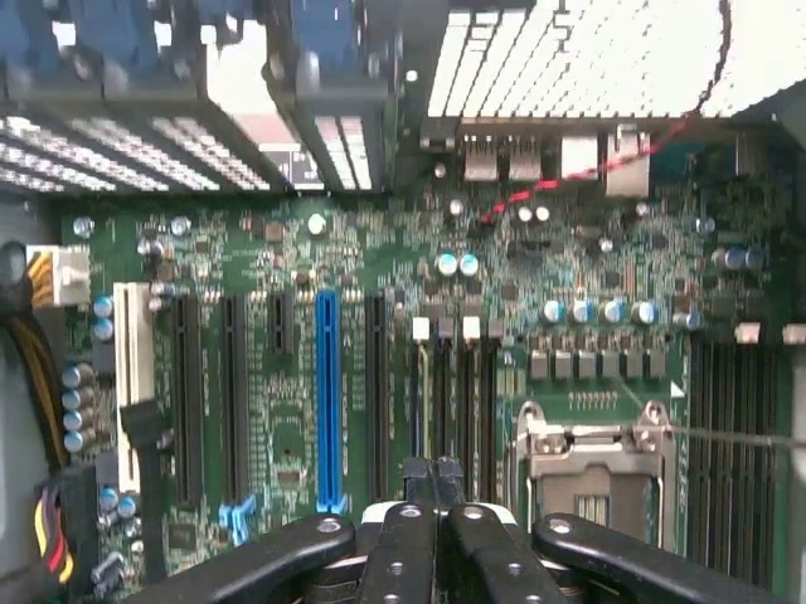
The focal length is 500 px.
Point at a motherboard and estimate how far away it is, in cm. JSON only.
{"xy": [315, 340], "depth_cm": 21.3}
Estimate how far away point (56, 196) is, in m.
0.207
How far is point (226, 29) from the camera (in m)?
0.102
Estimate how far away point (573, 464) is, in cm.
21.5
